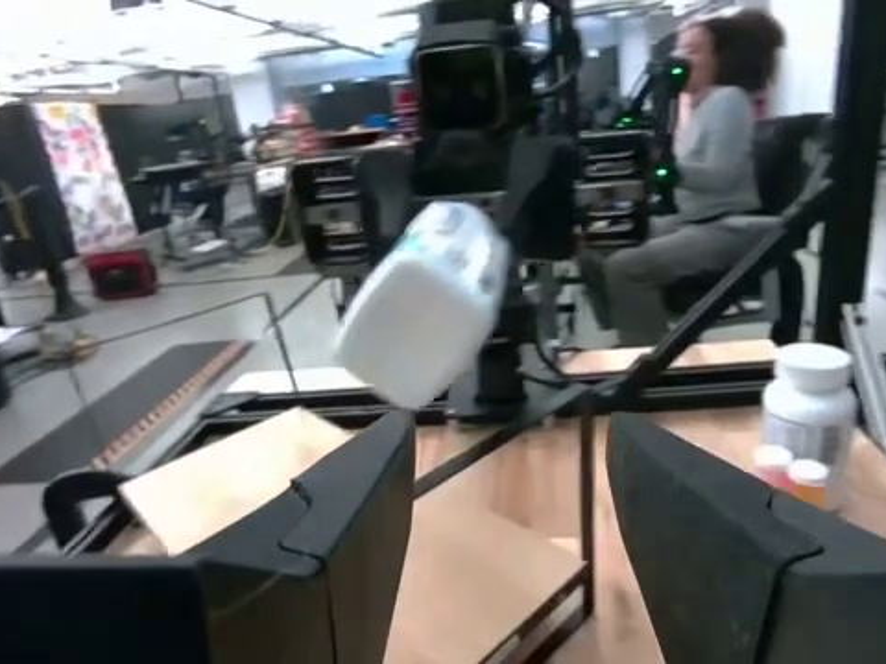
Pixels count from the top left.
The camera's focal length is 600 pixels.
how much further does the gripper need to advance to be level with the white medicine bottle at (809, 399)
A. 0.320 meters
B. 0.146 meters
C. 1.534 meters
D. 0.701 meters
A. 0.320 meters
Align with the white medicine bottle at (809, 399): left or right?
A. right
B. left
A. right
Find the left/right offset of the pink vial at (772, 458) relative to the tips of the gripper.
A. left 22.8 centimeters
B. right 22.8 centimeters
B. right 22.8 centimeters
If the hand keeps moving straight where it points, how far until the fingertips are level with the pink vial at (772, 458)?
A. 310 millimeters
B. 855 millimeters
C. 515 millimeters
A. 310 millimeters
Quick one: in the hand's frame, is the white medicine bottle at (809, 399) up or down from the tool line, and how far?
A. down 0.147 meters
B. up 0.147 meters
A. down 0.147 meters
